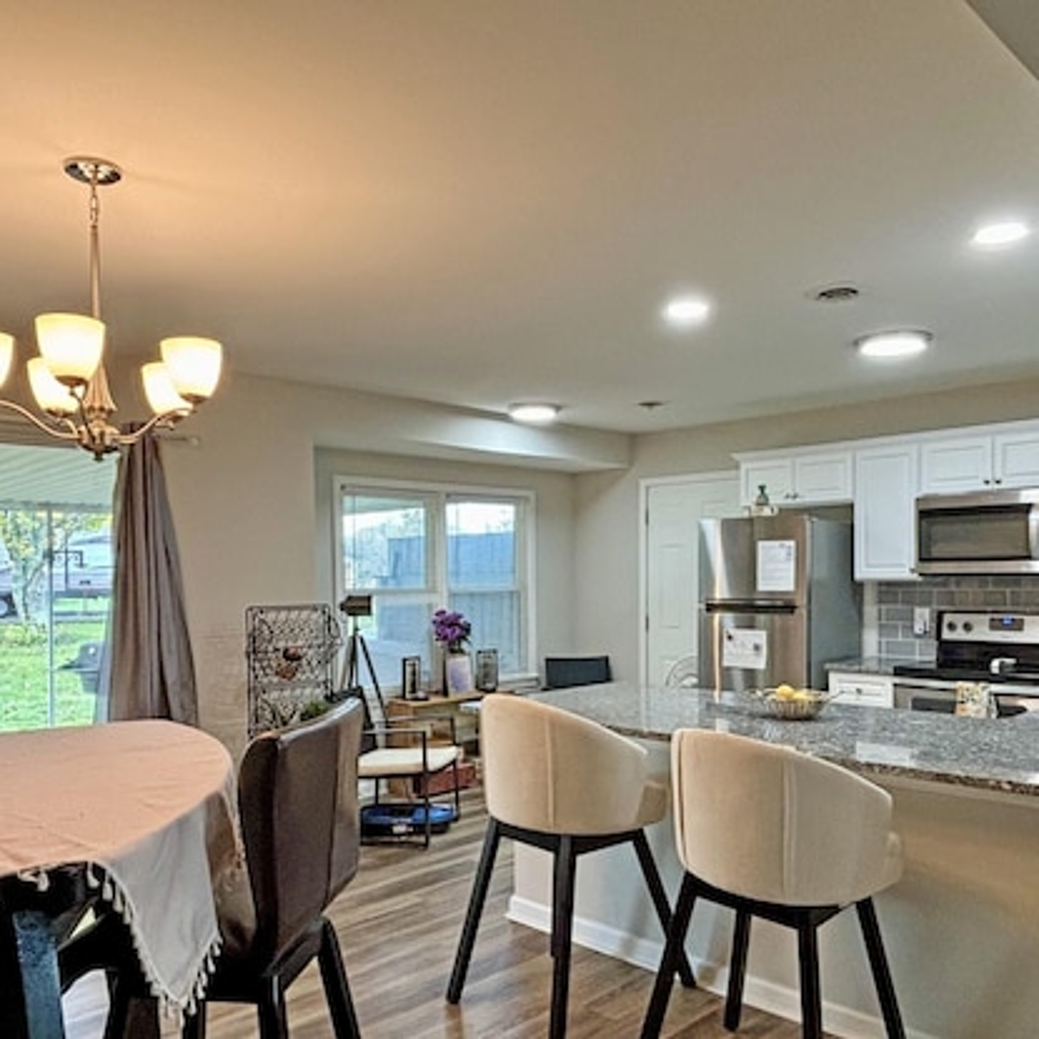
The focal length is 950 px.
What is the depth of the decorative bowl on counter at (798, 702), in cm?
302.8
